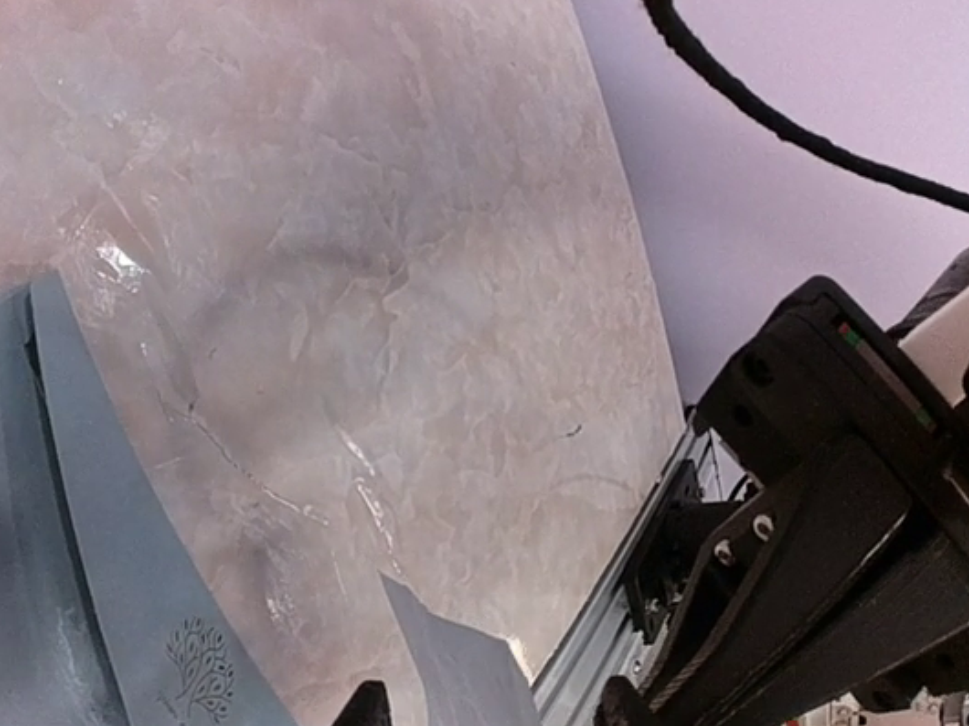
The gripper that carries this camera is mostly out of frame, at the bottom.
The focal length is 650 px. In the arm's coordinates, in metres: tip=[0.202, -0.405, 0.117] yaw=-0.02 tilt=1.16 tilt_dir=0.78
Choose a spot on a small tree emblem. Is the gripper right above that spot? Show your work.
Small tree emblem: pixel (196, 668)
Going straight down, the gripper lands at: (172, 641)
Offset right in the picture ~ 0.008 m
Offset up in the picture ~ -0.008 m
Picture right, in the arm's axes = (cos(yaw), sin(yaw)) = (cos(-0.02), sin(-0.02)) = (1.000, -0.020)
Picture up, in the arm's axes = (-sin(yaw), cos(yaw)) = (0.020, 1.000)
Move = offset right * picture right + offset up * picture up = 0.008 * (1.000, -0.020) + (-0.008) * (0.020, 1.000) = (0.008, -0.008) m
New position = tip + move = (0.202, -0.405) + (0.008, -0.008) = (0.210, -0.413) m
Length of the move = sqrt(0.008**2 + (-0.008)**2) = 0.011 m
Lined up (within 0.02 m)? 0.011 < 0.02, so yes
